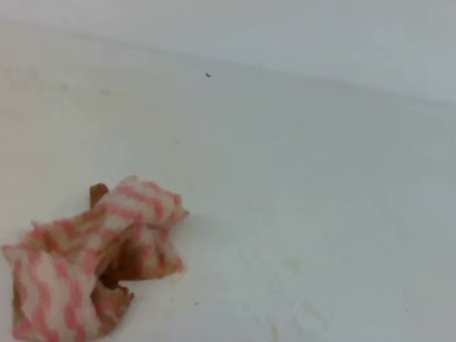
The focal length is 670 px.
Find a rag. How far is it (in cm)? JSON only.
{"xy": [93, 262], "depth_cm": 31.6}
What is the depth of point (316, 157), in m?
0.489
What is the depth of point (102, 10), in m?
0.572
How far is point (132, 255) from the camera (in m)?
0.346
